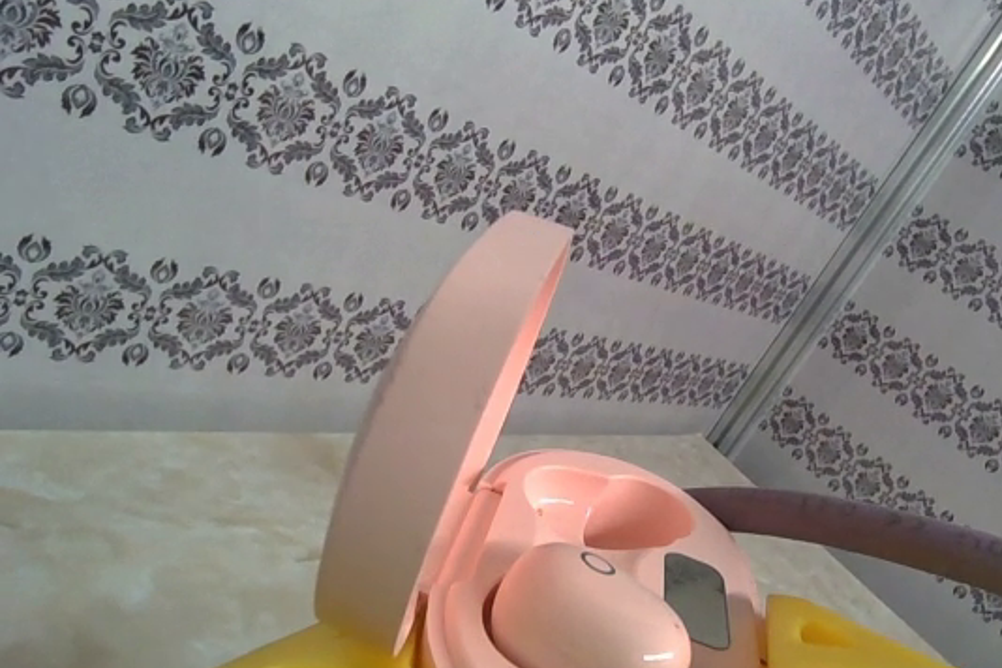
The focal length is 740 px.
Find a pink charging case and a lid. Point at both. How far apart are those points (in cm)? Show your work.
Pink charging case: at (432, 526), depth ~ 6.6 cm
Lid: at (453, 376), depth ~ 6.6 cm
Gap in the image plane ~ 1.4 cm
Depth gap = 6.6 - 6.6 = 0.0 cm
Straight-line distance = sqrt(gap in the image plane**2 + depth gap**2) = sqrt(1.4**2 + 0.0**2) = 1.4 cm
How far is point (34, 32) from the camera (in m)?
0.31
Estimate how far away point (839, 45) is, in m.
0.67
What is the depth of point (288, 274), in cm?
45.2
